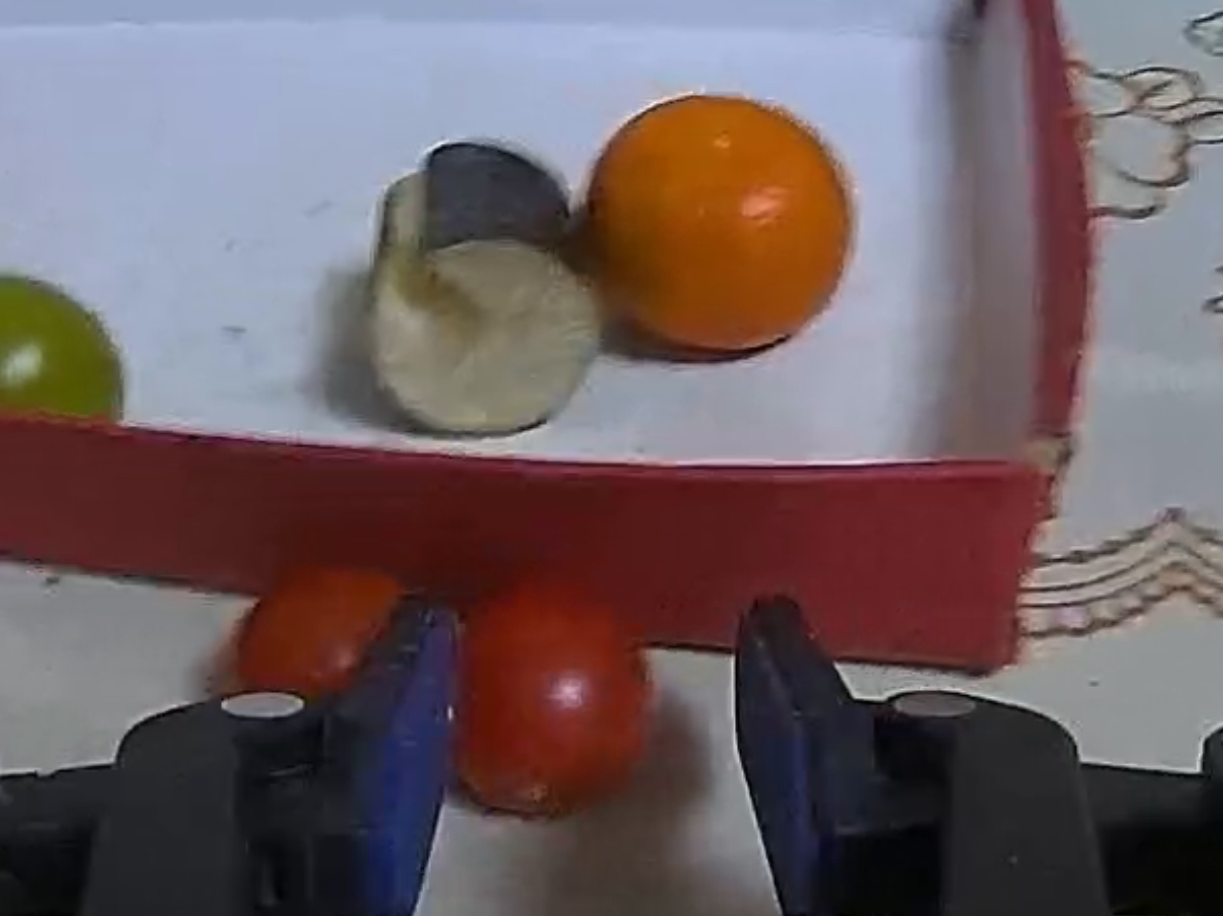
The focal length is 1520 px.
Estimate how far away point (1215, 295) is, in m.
0.253
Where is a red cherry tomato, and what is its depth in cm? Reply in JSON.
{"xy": [301, 644], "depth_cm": 17.0}
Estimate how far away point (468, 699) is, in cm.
16.8
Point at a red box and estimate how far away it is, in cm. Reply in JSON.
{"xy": [232, 57], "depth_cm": 34.0}
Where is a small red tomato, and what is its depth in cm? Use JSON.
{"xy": [549, 691], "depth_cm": 16.7}
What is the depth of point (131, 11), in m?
0.359
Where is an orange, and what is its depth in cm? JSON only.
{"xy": [718, 206], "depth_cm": 22.8}
